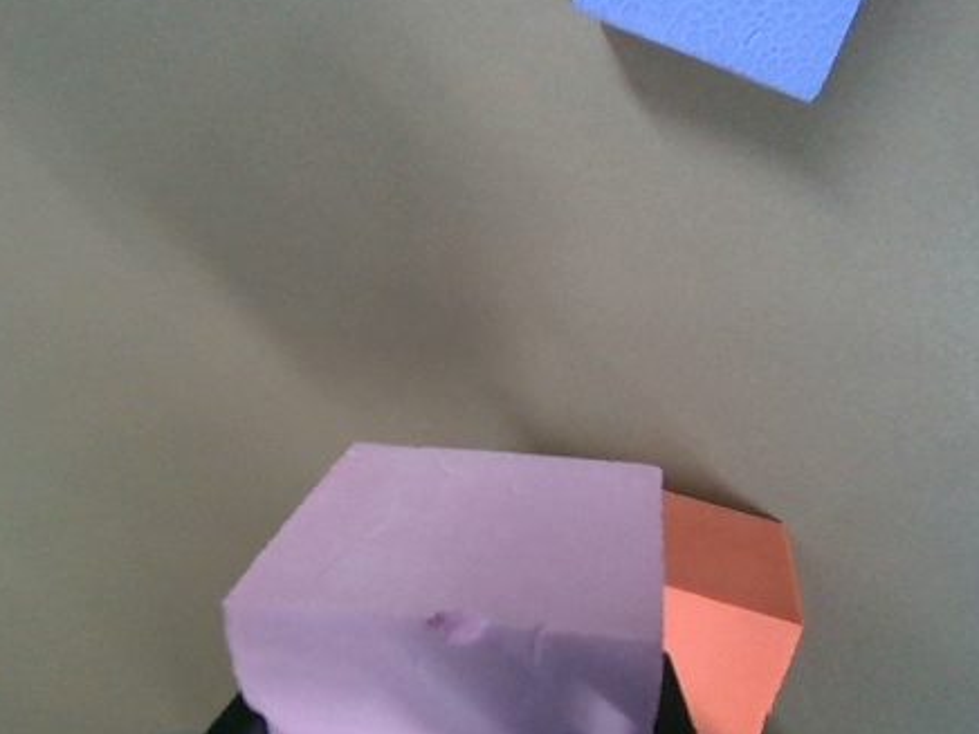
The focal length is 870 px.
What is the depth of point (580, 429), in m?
0.291
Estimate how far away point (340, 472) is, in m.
0.163
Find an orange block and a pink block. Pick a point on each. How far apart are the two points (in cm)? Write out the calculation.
Orange block: at (733, 598), depth ≈ 23.8 cm
Pink block: at (443, 627), depth ≈ 11.7 cm
Gap across the image ≈ 7.3 cm
Depth gap = 23.8 - 11.7 = 12.1 cm
Total distance = √(gap across the image² + depth gap²) = √(7.3² + 12.1²) = 14.1 cm
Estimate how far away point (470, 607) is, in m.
0.119
